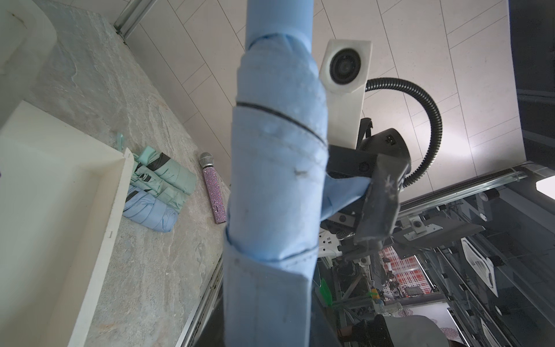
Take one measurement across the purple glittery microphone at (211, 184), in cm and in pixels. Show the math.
Real span ≈ 23.1 cm
Edges: (204, 152), (220, 223)
Span in pixels = √((220 − 204)² + (223 − 152)²) = 73 px
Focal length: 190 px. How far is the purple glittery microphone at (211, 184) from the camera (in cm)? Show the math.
Depth = focal length × real span / span in pixels = 190 × 23.1 / 73 = 60.1 cm
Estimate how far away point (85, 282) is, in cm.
21.9
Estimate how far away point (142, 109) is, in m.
0.553
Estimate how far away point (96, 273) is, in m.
0.222
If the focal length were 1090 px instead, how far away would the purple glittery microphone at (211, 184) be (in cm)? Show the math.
Depth = focal length × real span / span in pixels = 1090 × 23.1 / 73 = 344.9 cm
